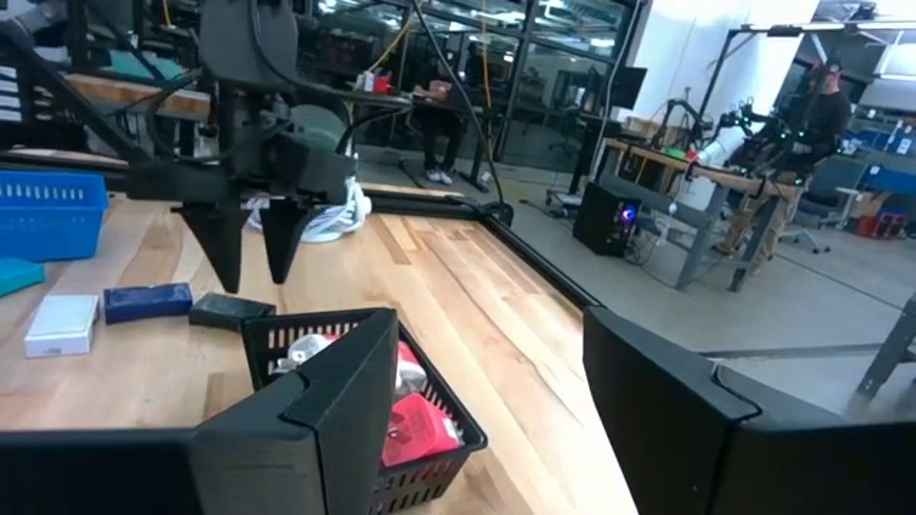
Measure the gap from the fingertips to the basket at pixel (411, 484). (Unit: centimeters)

18.1 centimetres

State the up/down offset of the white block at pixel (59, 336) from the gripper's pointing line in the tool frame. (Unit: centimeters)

down by 11.0 centimetres

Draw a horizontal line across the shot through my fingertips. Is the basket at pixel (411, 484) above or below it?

below

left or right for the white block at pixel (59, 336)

left

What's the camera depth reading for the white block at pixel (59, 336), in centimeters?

32.3 centimetres

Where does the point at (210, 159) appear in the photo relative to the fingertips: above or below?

above

